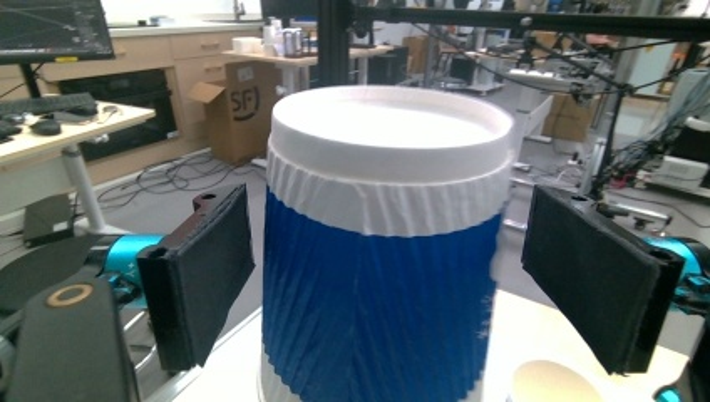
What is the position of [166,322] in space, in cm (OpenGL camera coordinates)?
(-3.5, -2.3, -6.8)

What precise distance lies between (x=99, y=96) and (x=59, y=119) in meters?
1.03

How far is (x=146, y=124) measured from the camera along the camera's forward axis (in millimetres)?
2321

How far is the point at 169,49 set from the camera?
2292mm

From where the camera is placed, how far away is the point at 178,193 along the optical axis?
2.09m

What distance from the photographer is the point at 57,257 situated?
3.038ft

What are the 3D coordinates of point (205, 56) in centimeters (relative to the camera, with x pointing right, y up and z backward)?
(-103.6, 99.9, -249.4)

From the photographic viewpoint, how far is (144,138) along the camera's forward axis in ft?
7.65

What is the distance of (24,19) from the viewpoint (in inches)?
47.95

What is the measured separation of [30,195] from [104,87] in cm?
88.4

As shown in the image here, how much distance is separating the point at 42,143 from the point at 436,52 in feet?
13.45

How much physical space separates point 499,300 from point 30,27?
1668 mm

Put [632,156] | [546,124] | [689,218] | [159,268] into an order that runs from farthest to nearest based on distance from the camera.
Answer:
[546,124], [632,156], [689,218], [159,268]

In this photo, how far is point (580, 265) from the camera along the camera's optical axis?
0.08 m

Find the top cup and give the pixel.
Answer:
(380, 285)

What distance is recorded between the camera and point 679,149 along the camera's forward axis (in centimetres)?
216.0

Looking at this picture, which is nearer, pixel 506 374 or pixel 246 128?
pixel 506 374

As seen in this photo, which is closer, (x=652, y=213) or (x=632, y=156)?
(x=652, y=213)
